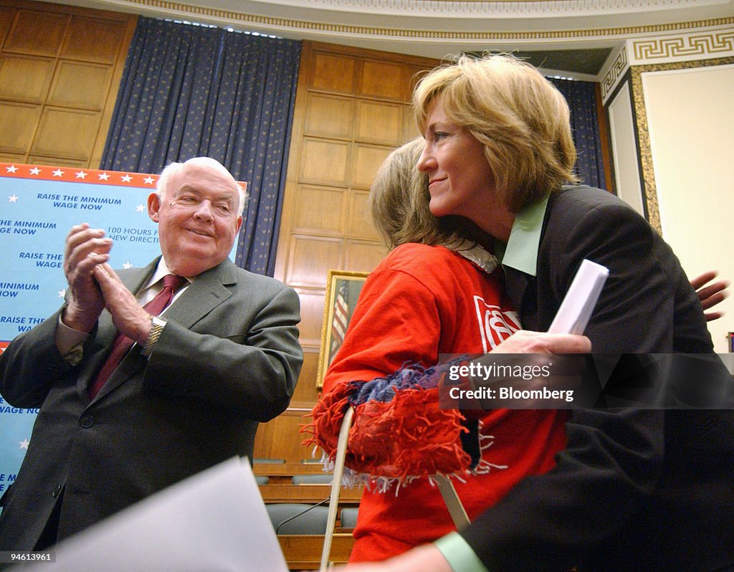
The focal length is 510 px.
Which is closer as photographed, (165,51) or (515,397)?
(515,397)

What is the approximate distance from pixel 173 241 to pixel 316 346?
3.18m

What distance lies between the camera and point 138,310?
1.18 m

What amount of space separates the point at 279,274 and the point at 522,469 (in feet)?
13.5

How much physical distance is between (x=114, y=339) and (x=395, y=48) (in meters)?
5.17

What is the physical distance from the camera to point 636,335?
60cm

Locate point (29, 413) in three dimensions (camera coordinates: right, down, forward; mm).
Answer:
(-1632, 619, 2479)

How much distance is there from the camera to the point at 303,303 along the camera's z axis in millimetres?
4637

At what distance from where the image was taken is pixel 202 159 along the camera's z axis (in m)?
1.63

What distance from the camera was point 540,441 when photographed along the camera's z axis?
709 millimetres

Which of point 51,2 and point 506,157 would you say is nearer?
point 506,157

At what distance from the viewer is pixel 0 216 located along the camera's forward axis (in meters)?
2.79

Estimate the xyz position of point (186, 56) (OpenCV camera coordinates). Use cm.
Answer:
(-182, -231, 518)

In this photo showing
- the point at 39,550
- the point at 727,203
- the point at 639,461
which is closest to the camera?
the point at 639,461

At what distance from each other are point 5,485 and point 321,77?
4.50 metres

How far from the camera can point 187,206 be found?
4.99ft

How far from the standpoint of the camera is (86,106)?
493 cm

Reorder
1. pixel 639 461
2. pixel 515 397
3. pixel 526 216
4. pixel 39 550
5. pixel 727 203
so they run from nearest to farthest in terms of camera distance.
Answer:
1. pixel 639 461
2. pixel 515 397
3. pixel 526 216
4. pixel 39 550
5. pixel 727 203

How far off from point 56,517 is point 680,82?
5629mm

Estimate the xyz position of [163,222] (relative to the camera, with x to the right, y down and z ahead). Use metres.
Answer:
(-0.60, -0.19, 1.50)

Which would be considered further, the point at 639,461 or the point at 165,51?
the point at 165,51

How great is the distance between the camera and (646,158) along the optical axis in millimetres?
4617

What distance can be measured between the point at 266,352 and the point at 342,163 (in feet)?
13.6
